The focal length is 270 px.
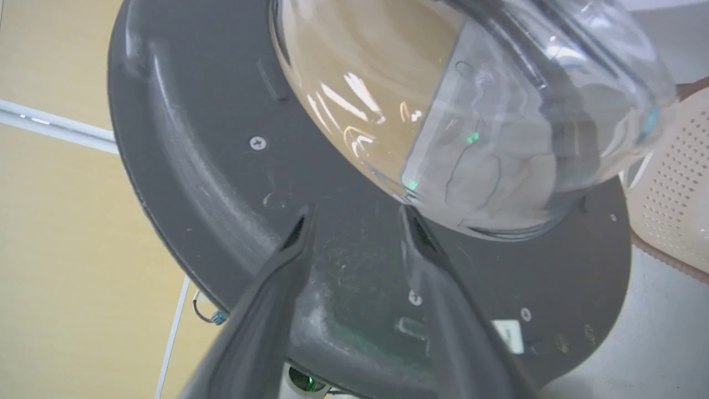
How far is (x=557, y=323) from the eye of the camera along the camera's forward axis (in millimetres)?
171

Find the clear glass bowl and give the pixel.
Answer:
[471,111]
